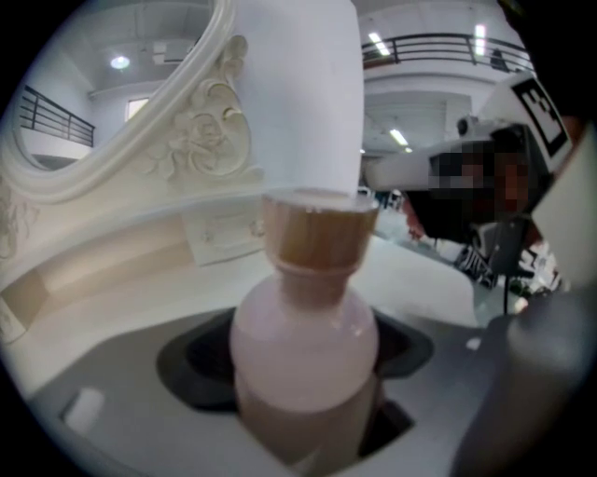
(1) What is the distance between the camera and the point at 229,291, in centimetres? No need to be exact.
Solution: 13
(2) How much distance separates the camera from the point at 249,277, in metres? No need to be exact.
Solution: 0.15
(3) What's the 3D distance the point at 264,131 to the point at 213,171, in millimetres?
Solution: 169
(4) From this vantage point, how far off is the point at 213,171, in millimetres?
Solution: 213
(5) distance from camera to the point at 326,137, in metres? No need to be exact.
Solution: 0.41
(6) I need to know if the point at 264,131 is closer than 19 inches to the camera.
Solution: yep
